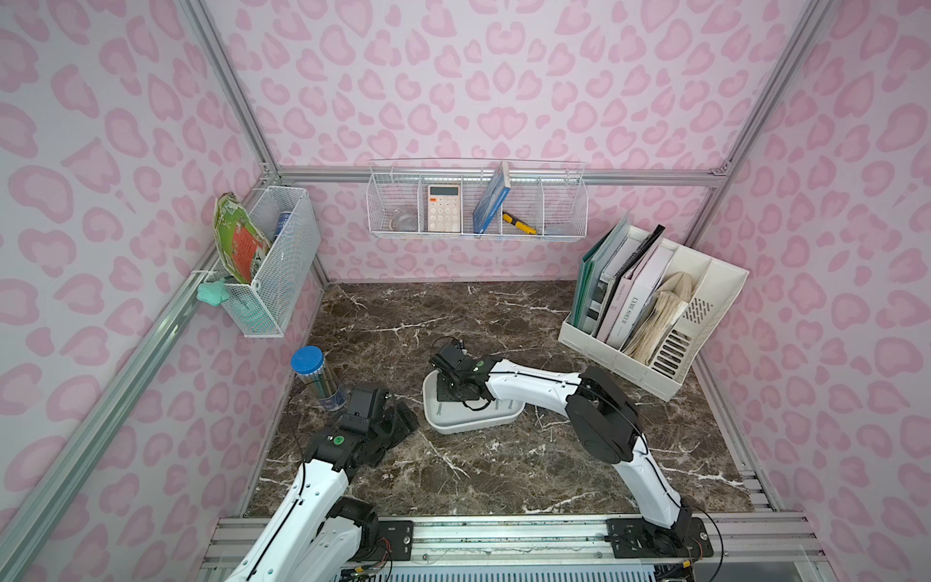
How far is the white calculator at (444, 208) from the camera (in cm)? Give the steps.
Opposite edges: (444, 184), (444, 232)
Physical size ~ 12.7 cm
Size in the image = 232 - 184 = 48 px
Focal length ~ 360 px
Distance from the camera = focal length * physical size / size in the image = 360 * 12.7 / 48 = 95.2 cm
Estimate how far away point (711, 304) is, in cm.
98.2
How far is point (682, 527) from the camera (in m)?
0.641
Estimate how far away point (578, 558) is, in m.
0.730
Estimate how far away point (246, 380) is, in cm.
88.5
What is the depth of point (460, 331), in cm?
109.6
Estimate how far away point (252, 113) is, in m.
0.850
